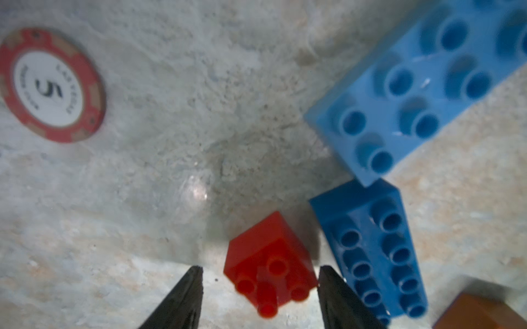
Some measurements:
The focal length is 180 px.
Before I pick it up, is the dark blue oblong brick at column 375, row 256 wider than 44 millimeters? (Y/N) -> N.
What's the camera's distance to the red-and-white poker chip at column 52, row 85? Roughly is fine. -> That's 7 centimeters.
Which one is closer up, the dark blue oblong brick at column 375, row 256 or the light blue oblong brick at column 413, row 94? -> the light blue oblong brick
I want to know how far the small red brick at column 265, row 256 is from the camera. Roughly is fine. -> Its depth is about 8 centimeters.
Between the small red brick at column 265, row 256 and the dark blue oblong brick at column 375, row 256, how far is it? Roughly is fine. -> 5 centimeters
